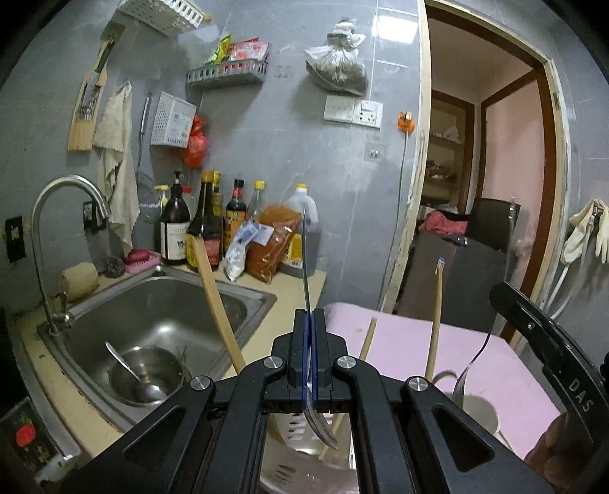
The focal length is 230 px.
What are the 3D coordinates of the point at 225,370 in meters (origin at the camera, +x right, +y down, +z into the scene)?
(-0.111, 0.158, 0.282)

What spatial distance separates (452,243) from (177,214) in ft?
3.828

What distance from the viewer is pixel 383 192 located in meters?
0.638

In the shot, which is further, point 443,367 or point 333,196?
point 333,196

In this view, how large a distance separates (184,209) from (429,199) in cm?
183.0

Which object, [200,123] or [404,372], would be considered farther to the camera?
[200,123]

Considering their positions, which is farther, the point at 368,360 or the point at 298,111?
the point at 298,111

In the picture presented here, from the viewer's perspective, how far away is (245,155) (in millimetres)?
677

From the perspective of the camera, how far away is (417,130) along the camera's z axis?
0.569 m

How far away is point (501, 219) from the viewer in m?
1.002

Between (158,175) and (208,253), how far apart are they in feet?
1.024

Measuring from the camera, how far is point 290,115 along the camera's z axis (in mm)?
618

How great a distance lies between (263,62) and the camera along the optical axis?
533 millimetres

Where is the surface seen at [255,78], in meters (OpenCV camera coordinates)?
(-0.155, -0.549, 0.552)

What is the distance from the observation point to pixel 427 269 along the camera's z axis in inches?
48.26

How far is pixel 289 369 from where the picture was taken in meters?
0.077

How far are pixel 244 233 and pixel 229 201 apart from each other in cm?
15.3

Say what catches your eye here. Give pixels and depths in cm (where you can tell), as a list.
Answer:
- metal spoon [318, 421]
- tap [36, 231]
- white utensil holder [293, 452]
- doorway [475, 190]: 148.1 cm
- steel sink [159, 315]: 50.4 cm
